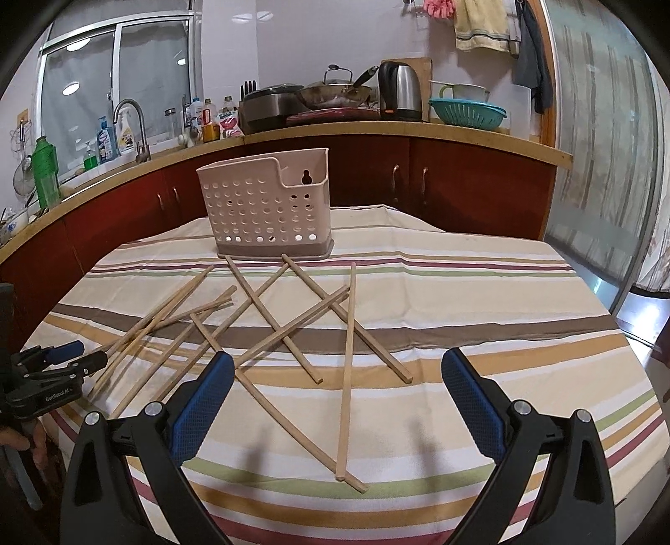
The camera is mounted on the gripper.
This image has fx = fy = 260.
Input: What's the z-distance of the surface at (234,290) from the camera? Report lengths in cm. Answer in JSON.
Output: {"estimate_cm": 30}
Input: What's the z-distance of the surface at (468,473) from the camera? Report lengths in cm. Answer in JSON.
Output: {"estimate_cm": 12}
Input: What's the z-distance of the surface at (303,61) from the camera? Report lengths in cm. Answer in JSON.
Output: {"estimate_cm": 111}
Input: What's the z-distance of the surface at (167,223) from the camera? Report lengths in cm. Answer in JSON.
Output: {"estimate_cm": 77}
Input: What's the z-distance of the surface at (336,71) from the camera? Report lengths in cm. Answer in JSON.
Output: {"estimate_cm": 74}
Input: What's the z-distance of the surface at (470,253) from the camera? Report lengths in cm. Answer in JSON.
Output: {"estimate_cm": 35}
